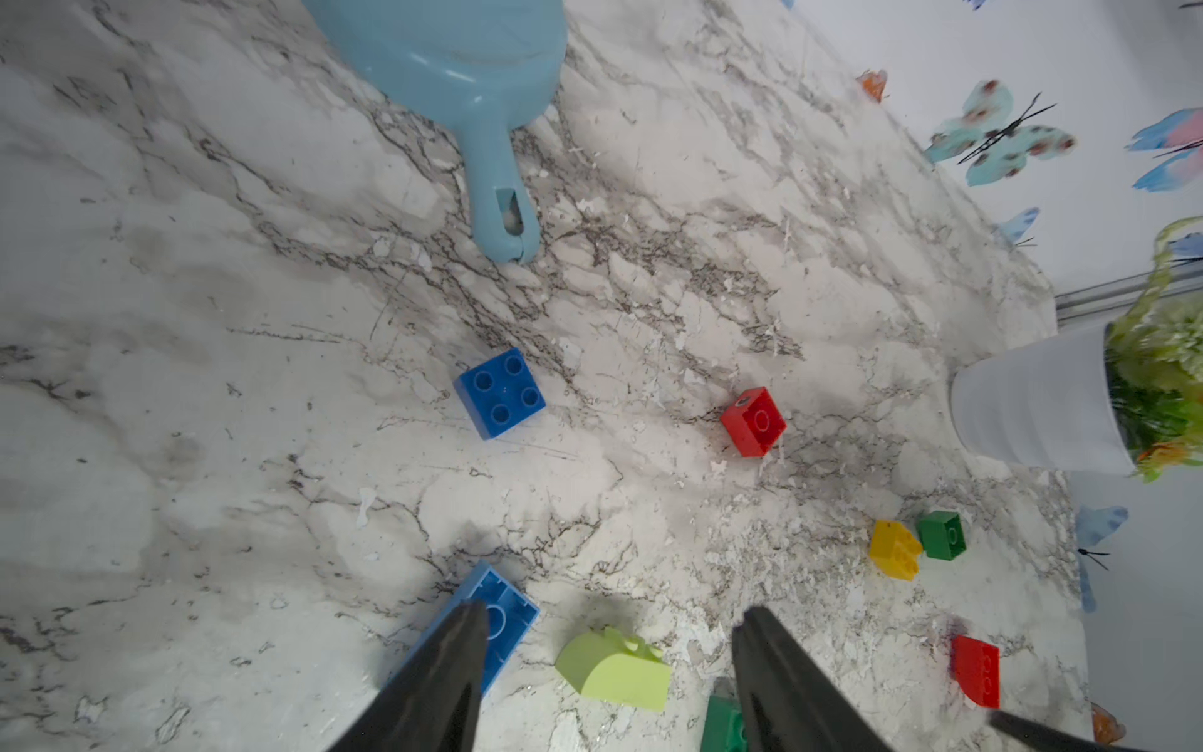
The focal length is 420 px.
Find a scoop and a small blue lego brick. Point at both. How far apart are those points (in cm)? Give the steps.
Scoop: pixel (465, 61), depth ≈ 20.9 cm
Small blue lego brick: pixel (499, 393), depth ≈ 19.9 cm
Offset in the image plane ≈ 15.5 cm
Depth offset = 20.9 − 19.9 = 1.0 cm
Total distance = √(offset in the image plane² + depth offset²) = √(15.5² + 1.0²) = 15.5 cm
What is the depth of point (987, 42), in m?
0.40
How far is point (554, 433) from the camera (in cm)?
23.0
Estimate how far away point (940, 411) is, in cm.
42.9
